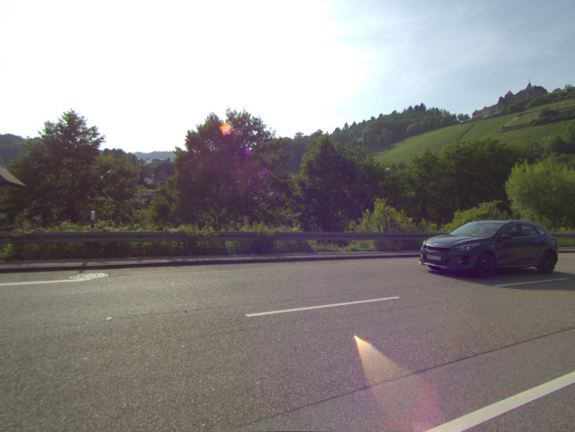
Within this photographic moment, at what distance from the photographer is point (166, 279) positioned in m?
7.53

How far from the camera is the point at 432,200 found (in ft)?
177

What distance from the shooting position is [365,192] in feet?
122

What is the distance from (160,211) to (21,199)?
8.80 m

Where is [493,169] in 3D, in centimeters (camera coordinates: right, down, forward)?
(3441, -740, 5864)

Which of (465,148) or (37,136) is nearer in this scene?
(37,136)

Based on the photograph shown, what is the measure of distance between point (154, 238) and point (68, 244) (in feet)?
7.72

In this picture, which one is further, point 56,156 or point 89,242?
point 56,156

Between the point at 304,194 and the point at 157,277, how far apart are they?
34310 millimetres

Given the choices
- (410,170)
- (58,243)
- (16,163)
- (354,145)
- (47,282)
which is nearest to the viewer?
(47,282)

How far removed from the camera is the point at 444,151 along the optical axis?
6042 cm

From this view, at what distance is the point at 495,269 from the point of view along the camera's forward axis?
9.83 meters

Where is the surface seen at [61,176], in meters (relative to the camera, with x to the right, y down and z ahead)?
(-16.43, -2.74, 25.96)

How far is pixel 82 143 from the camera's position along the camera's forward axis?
24335 millimetres

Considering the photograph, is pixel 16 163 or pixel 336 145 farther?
pixel 336 145

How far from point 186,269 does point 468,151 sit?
60601 mm

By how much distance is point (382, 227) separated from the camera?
15.6 m

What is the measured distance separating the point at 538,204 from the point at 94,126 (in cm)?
3200

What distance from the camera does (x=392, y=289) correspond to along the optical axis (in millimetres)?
6994

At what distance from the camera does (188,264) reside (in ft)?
31.2

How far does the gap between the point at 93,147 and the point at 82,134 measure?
1.11 meters

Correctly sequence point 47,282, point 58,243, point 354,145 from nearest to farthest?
point 47,282, point 58,243, point 354,145

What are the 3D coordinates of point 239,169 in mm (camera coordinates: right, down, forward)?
(-4305, -4011, 31639)
